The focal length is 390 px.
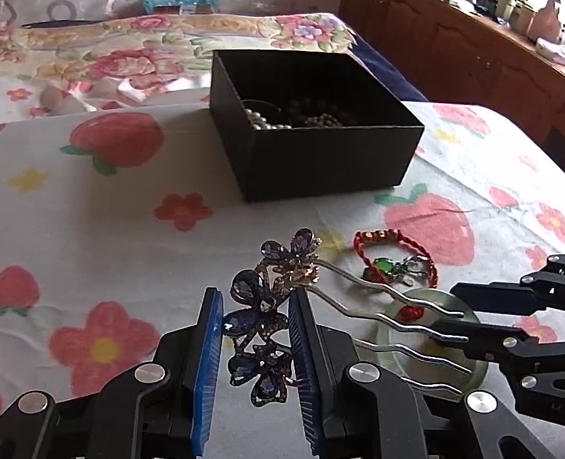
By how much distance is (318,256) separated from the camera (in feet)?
0.760

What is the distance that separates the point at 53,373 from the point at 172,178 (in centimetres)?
15.2

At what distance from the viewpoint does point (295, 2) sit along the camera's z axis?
6.349 feet

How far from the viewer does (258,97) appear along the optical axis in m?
0.324

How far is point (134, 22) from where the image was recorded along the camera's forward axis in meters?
1.124

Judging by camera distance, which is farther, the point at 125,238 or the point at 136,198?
the point at 136,198

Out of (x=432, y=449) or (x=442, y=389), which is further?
(x=442, y=389)

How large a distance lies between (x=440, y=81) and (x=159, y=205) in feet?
5.433

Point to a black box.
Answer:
[319,127]

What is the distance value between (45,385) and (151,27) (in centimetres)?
127.3

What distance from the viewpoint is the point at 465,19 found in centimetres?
132.1

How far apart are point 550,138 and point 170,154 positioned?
4.515ft

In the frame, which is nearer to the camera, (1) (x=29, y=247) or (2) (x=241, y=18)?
(1) (x=29, y=247)

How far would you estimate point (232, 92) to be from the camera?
0.247 metres

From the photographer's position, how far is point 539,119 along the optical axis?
1144 mm

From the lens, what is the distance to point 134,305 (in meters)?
0.186

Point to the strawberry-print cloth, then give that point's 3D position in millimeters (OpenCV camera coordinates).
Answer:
[37,229], at (-150, 2, 204)

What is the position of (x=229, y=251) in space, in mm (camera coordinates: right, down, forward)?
(-31, 13, 222)

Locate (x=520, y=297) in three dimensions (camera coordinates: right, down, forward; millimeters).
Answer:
(134, 40, 187)

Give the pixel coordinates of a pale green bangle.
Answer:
[423, 345]
